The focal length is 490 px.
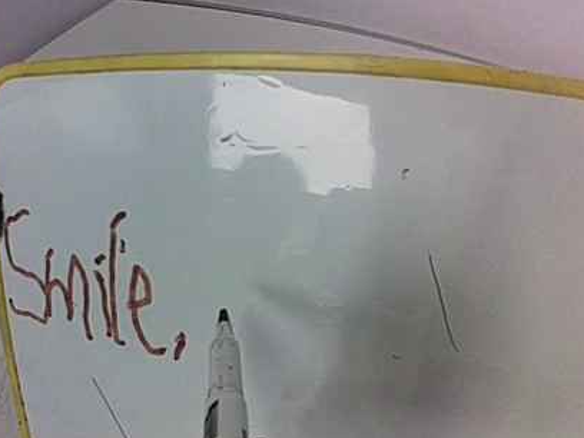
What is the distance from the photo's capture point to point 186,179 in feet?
0.515

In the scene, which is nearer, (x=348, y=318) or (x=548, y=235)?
(x=548, y=235)

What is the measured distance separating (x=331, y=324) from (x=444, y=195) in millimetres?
55

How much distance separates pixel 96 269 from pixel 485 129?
0.142m

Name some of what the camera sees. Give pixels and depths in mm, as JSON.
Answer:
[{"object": "marker", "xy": [224, 412], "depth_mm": 105}]

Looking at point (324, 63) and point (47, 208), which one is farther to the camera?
point (47, 208)

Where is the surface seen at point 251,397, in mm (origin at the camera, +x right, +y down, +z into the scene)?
(-14, 65, 171)

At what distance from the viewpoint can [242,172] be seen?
152 mm

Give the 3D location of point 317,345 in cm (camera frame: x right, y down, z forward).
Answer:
(0.9, 4.2, 16.1)

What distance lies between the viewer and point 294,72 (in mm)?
141

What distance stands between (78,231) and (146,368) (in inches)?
2.33

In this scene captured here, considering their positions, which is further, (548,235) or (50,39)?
(50,39)

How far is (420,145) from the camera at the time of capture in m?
0.138

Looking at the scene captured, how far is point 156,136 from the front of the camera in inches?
6.12

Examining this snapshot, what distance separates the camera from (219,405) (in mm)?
108

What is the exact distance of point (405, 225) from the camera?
0.145 m

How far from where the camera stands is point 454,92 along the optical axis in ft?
0.434
